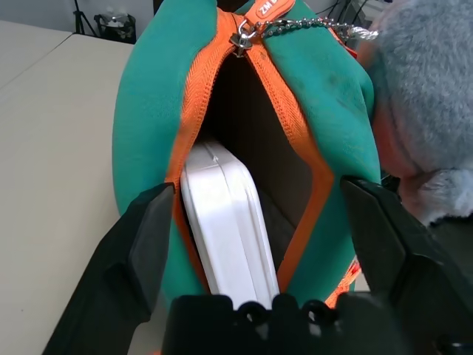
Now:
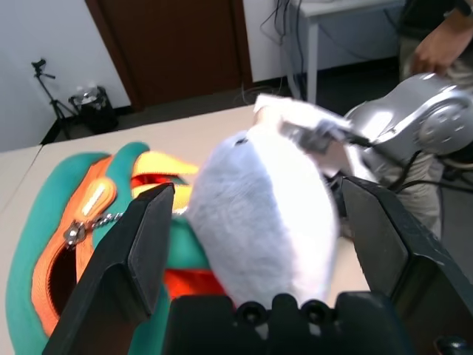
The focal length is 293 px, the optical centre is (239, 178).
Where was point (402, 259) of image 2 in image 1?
on the gripper
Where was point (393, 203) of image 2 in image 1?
on the gripper
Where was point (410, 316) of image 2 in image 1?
on the gripper
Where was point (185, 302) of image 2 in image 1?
on the gripper
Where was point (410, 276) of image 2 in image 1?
on the gripper
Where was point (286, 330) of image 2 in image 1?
on the gripper
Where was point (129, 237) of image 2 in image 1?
on the gripper
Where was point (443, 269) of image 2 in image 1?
on the gripper
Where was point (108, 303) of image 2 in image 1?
on the gripper
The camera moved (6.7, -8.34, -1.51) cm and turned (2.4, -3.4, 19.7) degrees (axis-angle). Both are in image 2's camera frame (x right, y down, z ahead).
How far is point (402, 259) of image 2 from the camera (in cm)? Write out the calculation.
Match in image 1: it moves with the camera, so can't triangulate
Depth by eye ≈ 7.9 cm
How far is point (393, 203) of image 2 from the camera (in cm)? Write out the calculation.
Match in image 1: it moves with the camera, so can't triangulate
Depth by eye ≈ 9.4 cm
